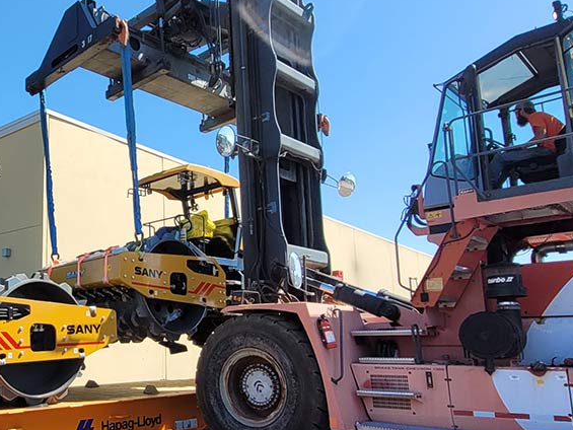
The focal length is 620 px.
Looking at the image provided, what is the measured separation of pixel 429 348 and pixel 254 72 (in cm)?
361

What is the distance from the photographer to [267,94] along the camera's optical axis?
24.2 ft

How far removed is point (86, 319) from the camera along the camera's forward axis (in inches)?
242

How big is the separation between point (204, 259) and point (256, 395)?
2325 mm

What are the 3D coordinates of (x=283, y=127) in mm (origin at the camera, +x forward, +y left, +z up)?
(7737, 90, 1039)

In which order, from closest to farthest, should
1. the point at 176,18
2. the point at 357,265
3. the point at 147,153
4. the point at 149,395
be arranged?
the point at 149,395 → the point at 176,18 → the point at 147,153 → the point at 357,265

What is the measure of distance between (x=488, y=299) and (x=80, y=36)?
589 cm

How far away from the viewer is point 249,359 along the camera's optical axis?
238 inches

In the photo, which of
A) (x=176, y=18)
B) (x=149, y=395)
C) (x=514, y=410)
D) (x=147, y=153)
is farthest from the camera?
(x=147, y=153)

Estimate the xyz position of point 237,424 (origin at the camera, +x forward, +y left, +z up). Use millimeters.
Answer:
(5847, 464, -1979)

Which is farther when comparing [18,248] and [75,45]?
[18,248]

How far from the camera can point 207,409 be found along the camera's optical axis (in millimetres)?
6057

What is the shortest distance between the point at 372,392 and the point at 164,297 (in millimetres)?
2789

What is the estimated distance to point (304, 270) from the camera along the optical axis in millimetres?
7274

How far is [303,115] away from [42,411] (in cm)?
477

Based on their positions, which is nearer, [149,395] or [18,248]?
[149,395]

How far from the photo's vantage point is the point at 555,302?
5587 millimetres

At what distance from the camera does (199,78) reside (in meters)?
9.17

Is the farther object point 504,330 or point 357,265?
point 357,265

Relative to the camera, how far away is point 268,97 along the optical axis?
736cm

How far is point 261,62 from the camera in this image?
24.5ft

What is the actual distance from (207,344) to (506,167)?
3.08 meters

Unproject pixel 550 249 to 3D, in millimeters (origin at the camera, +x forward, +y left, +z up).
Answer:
(6615, -2331, -350)
